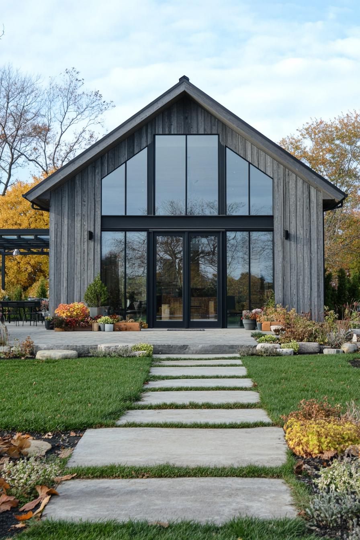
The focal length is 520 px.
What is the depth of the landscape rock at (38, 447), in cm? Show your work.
Opposite edges: (27, 448), (51, 448)
True size ≈ 17.6 cm
Apparent size = 51 - 27 = 24 px
Depth = focal length * true size / apparent size = 520 * 17.6 / 24 = 381.3 cm
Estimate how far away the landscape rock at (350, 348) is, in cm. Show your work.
Opposite edges: (341, 348), (357, 348)
True size ≈ 30.4 cm
Apparent size = 357 - 341 = 16 px
Depth = focal length * true size / apparent size = 520 * 30.4 / 16 = 988.0 cm
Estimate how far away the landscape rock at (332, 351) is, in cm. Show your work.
Opposite edges: (322, 351), (342, 351)
True size ≈ 36.5 cm
Apparent size = 342 - 322 = 20 px
Depth = focal length * true size / apparent size = 520 * 36.5 / 20 = 949.0 cm
